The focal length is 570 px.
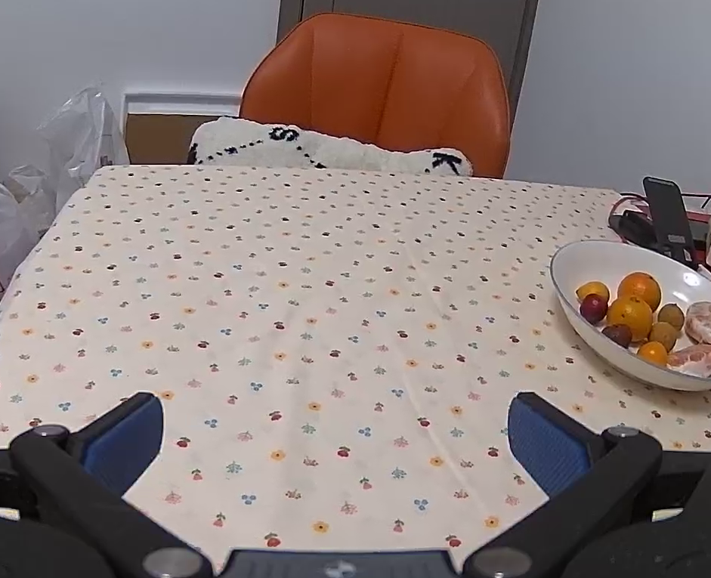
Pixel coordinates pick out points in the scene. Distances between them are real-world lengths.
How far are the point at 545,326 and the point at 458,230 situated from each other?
0.561ft

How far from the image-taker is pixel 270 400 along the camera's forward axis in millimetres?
333

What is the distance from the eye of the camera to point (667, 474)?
0.275 ft

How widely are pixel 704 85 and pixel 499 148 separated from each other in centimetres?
67.5

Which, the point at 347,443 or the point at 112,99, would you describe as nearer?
the point at 347,443

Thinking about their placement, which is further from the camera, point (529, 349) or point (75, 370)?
point (529, 349)

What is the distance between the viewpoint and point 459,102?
0.92m

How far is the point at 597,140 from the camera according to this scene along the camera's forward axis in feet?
4.98

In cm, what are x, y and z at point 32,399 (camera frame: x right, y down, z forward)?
(-19.4, 6.8, 29.5)

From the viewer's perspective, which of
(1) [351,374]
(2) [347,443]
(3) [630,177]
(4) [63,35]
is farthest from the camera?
(4) [63,35]

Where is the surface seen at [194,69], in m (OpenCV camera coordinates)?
(-0.525, -0.716, 1.690)

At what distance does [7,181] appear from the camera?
1.61m

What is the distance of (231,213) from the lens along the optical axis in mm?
541

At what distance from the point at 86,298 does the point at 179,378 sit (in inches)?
4.54

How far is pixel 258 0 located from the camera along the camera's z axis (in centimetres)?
160.8

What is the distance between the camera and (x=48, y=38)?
150.8 centimetres

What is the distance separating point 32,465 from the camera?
0.258 ft

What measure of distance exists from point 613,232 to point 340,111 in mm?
554

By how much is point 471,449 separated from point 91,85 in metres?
1.78

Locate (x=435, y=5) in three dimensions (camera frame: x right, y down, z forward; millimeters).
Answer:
(275, -950, 1714)

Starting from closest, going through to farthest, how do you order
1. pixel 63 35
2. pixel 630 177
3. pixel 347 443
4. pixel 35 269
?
pixel 347 443 < pixel 35 269 < pixel 630 177 < pixel 63 35

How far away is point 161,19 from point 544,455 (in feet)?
6.01

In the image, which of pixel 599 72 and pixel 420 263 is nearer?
pixel 420 263
